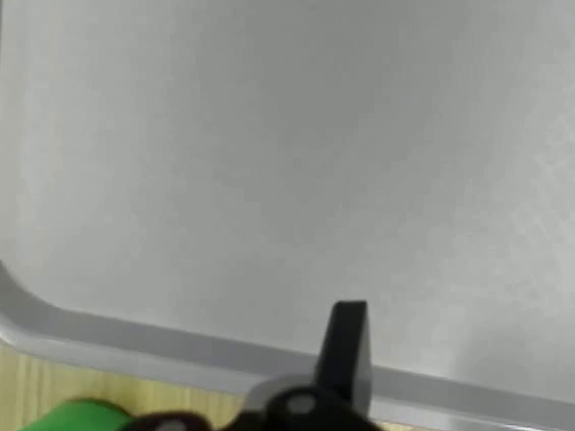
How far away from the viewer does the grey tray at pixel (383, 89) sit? 0.326 metres
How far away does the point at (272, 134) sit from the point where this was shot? 0.340 metres
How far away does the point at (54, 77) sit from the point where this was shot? 0.355 metres
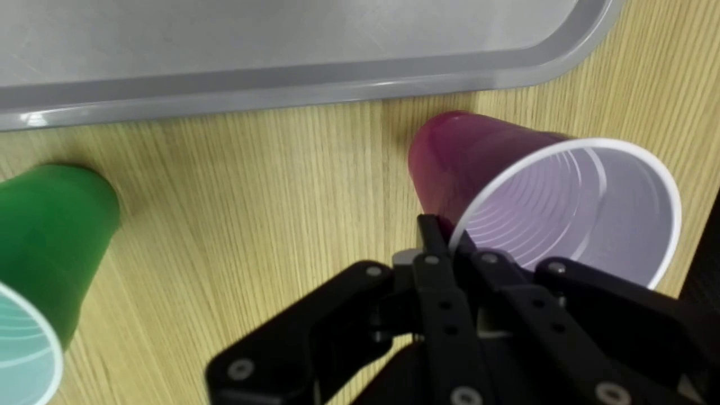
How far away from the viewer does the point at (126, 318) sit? 0.298 metres
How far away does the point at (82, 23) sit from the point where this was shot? 0.211 metres
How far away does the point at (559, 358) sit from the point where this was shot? 0.078 metres
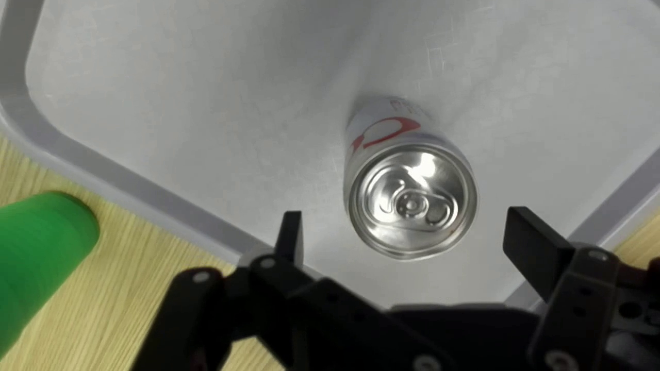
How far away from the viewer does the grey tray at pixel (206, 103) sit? 0.247 metres
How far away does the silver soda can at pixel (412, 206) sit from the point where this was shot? 0.156 metres
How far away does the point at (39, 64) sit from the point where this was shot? 0.241 metres
